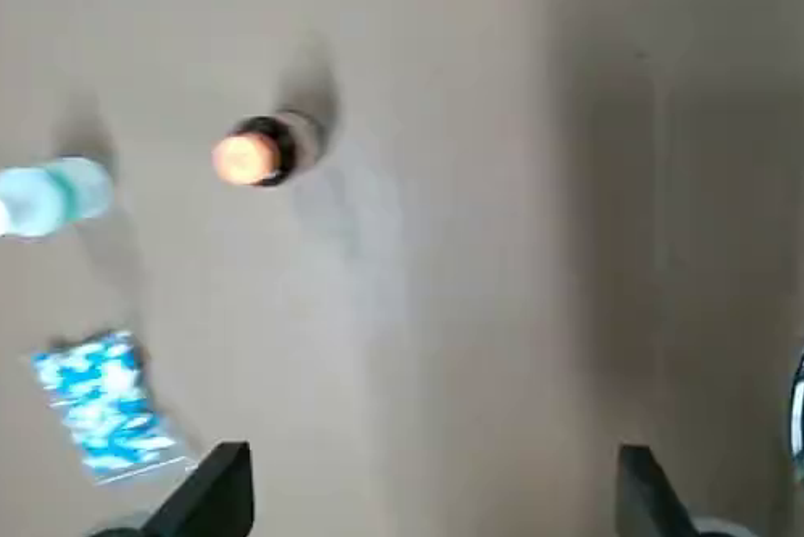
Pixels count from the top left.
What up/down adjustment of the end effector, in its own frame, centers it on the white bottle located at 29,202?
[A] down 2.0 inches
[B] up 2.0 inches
[B] up 2.0 inches
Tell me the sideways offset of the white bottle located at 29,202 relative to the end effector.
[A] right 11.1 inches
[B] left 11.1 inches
[B] left 11.1 inches
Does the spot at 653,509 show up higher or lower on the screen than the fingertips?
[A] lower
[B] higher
[A] lower
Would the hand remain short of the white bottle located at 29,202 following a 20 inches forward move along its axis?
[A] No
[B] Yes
[A] No
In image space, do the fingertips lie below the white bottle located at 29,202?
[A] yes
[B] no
[A] yes
